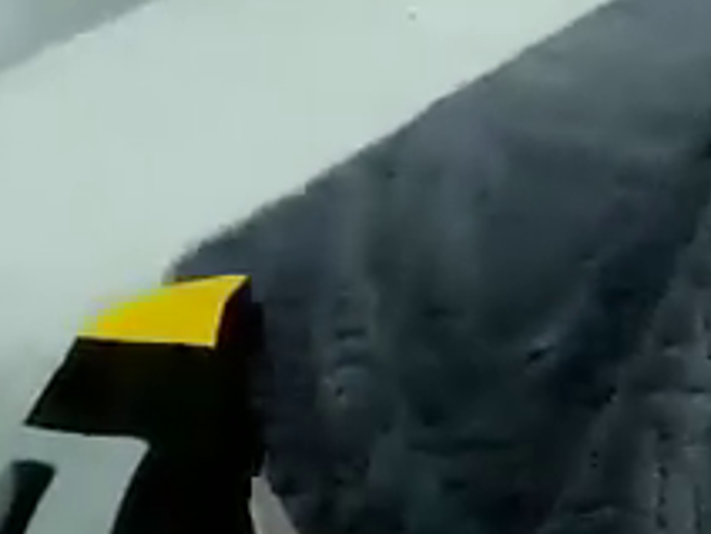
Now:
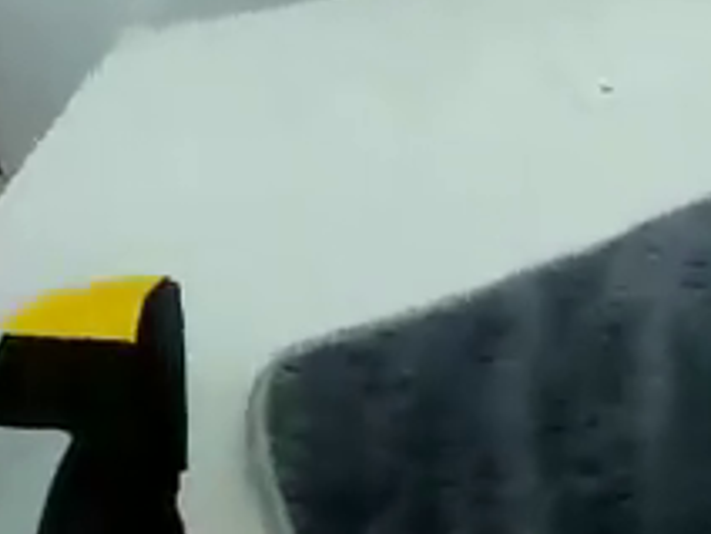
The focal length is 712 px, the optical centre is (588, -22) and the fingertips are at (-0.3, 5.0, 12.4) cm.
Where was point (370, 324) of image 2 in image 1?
[240, 221]
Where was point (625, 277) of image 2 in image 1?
[430, 137]
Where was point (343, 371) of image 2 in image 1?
[225, 257]
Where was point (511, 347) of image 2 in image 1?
[345, 208]
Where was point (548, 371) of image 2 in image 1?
[376, 218]
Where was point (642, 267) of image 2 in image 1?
[443, 129]
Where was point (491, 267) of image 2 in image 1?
[327, 160]
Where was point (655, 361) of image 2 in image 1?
[458, 194]
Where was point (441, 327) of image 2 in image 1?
[292, 209]
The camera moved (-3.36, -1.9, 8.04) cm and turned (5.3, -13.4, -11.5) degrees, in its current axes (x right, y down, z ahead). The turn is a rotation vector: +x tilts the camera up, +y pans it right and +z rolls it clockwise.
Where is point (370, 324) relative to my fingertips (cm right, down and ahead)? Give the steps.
Match in image 1: (240, 221)
Lens distortion: too large to triangulate
Depth by eye ≈ 26.4 cm
Right of the camera ≈ -9.1 cm
Down from the camera ≈ 14.5 cm
From the fingertips = (right, down, depth) - fingertips = (-9.1, 14.5, 26.4) - (-0.3, 5.0, 12.4) = (-8.8, 9.5, 14.0) cm
Would the fingertips close on that exact spot? no
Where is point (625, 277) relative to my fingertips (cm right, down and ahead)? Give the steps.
Match in image 1: (430, 137)
Lens distortion: too large to triangulate
Depth by eye ≈ 29.1 cm
Right of the camera ≈ 1.6 cm
Down from the camera ≈ 13.0 cm
From the fingertips = (right, down, depth) - fingertips = (1.6, 13.0, 29.1) - (-0.3, 5.0, 12.4) = (1.9, 8.0, 16.7) cm
Would the fingertips close on that exact spot? no
